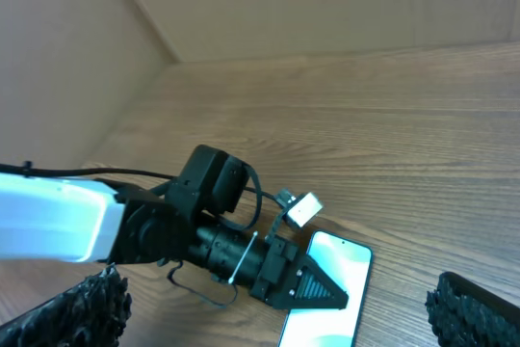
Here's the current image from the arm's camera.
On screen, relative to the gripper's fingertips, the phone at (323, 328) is lower.
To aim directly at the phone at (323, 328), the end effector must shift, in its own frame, down.
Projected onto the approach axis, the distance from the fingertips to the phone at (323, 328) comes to 17 centimetres.
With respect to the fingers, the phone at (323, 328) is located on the right.
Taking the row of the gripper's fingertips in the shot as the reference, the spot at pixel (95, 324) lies below it.
